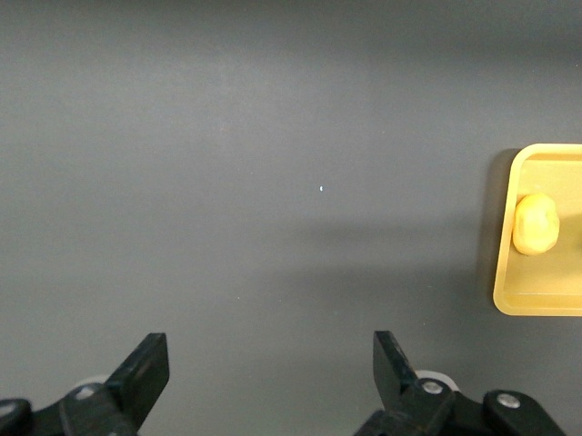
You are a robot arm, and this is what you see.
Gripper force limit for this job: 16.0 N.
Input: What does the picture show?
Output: A yellow tray holding a rounded yellow object sits on a grey surface, with black gripper fingers at the bottom of the view.
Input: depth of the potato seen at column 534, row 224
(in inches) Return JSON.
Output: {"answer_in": 19.5}
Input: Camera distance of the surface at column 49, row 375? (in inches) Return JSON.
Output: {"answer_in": 23.5}
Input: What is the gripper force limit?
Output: The gripper force limit is 16.0 N.
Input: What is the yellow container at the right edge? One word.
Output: Tray
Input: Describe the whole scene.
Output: A plain grey surface fills most of the view, with a yellow tray cut off at the right edge. A rounded yellow object rests in the tray. Two black gripper fingers reach in from the bottom.
